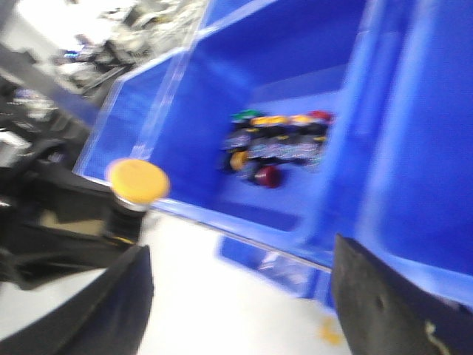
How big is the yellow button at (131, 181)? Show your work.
Physical span ≈ 3.8 cm
Edges: (109, 181), (168, 181)
Apparent span = 168 - 109 = 59 px
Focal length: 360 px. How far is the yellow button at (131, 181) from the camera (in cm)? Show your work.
Distance = focal length · physical span / apparent span = 360 · 3.8 / 59 = 23.2 cm
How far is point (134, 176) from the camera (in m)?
0.237
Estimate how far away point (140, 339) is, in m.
0.105
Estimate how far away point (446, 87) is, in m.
0.285
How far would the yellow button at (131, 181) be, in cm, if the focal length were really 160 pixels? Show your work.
Distance = focal length · physical span / apparent span = 160 · 3.8 / 59 = 10.3 cm
